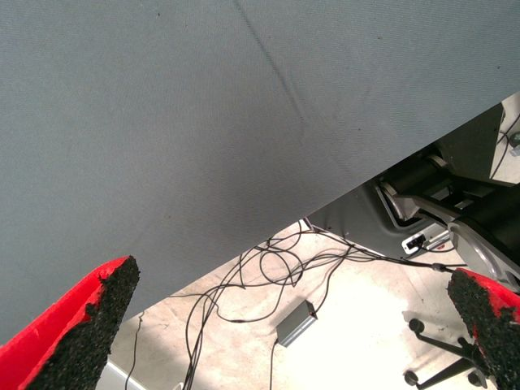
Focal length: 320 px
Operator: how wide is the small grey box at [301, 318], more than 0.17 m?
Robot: No.
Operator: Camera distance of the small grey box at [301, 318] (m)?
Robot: Approximately 1.41 m.
